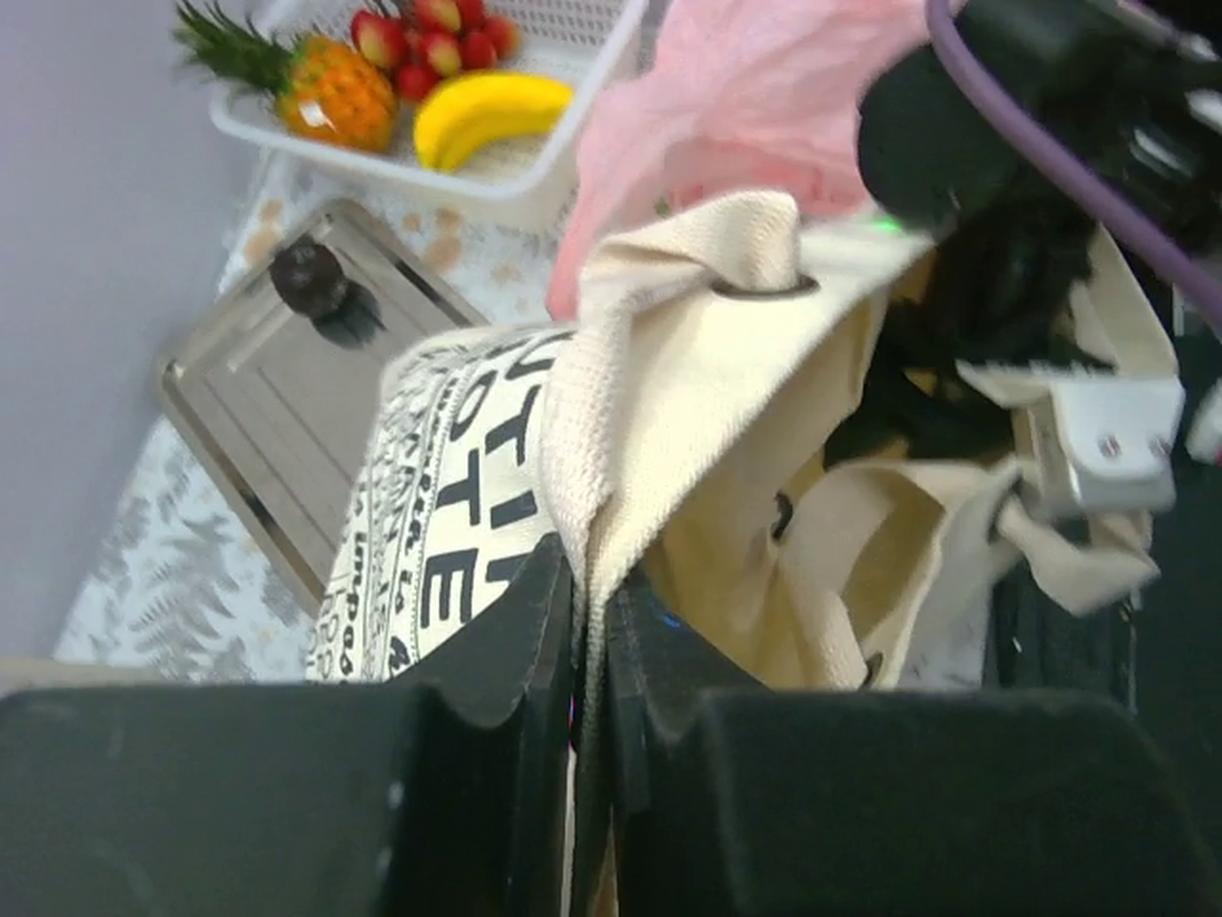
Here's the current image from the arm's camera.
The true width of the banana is 5.6 centimeters.
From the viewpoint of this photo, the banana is 62.6 centimeters away.
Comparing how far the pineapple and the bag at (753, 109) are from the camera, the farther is the pineapple.
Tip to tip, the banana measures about 13.0 centimeters.
